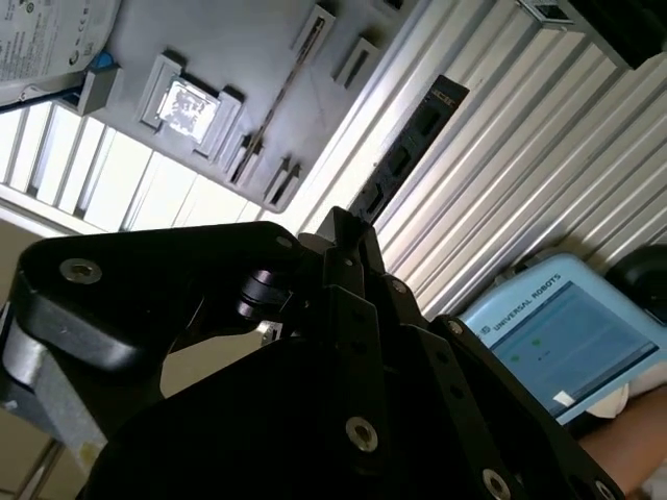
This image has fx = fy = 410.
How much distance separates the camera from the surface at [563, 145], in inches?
13.6 inches
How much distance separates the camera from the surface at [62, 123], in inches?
12.8 inches
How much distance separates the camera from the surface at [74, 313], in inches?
2.6 inches
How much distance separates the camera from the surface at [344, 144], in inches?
13.4 inches
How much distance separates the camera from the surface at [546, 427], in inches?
3.4 inches
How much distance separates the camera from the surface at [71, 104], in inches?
10.8 inches
